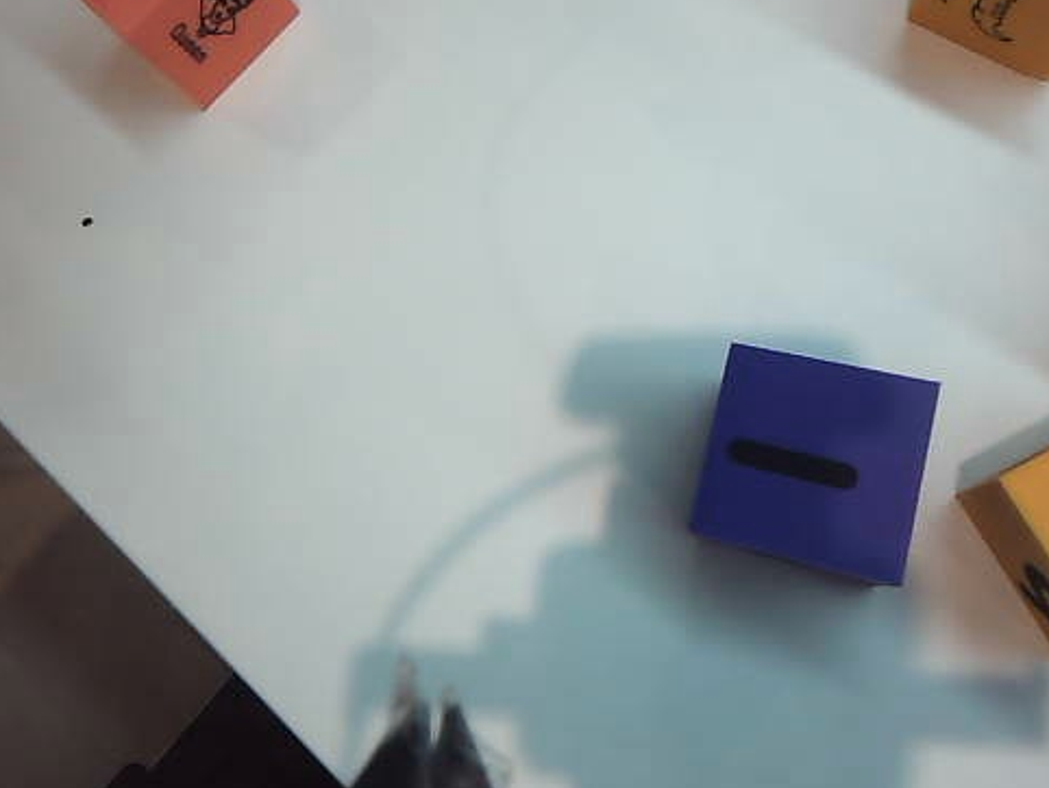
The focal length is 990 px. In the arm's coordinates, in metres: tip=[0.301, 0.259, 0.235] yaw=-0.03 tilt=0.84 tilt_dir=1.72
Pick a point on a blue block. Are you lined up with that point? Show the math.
Blue block: at (819, 445)
Going straight down, the gripper lands at: (633, 662)
Error right in the picture ≈ 0.050 m
Error up in the picture ≈ 0.055 m
Picture right, in the arm's axes = (cos(yaw), sin(yaw)) = (cos(-0.03), sin(-0.03)) = (1.000, -0.030)
Picture up, in the arm's axes = (-sin(yaw), cos(yaw)) = (0.030, 1.000)
Move = error right × picture right + error up × picture up = 0.050 × (1.000, -0.030) + 0.055 × (0.030, 1.000) = (0.052, 0.053) m
Target = tip + move = (0.301, 0.259) + (0.052, 0.053) = (0.353, 0.312) m
Distance to move = √(0.052² + 0.053²) = 0.074 m
Lined up (within 0.02 m)? 0.074 ≥ 0.02, so no
